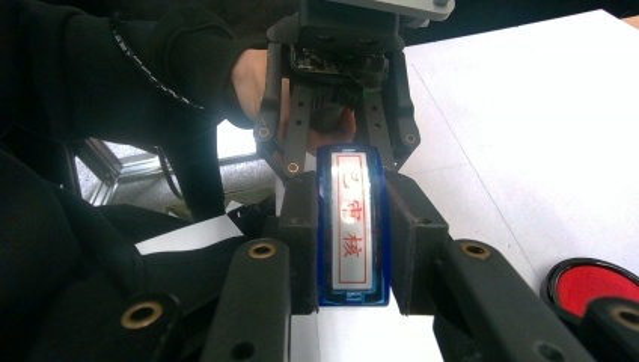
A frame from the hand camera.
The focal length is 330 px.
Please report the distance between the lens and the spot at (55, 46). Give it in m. The spot at (55, 46) sits about 0.278 meters away.
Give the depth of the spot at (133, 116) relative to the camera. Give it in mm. The camera is 311 millimeters from the spot at (133, 116).
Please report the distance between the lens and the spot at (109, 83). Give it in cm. Somewhere near 29.2 centimeters.
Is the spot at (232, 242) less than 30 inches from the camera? Yes
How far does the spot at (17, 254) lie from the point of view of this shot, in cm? Around 22.4 centimeters.
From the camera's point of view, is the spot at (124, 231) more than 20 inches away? No
